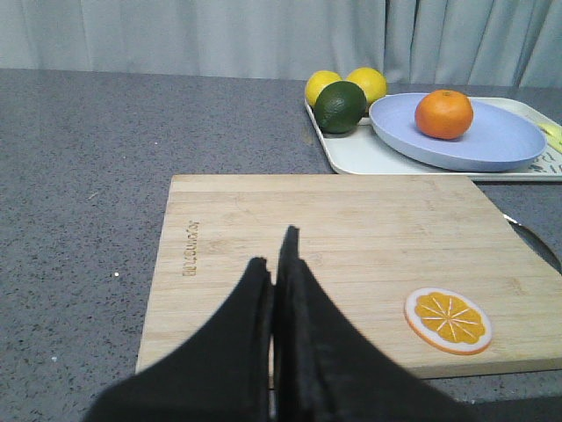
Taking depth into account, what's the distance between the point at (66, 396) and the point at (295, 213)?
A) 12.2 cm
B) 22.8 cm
B)
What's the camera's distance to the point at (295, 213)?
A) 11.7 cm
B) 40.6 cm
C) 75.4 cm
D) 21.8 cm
B)
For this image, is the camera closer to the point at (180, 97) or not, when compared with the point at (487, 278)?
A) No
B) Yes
A)
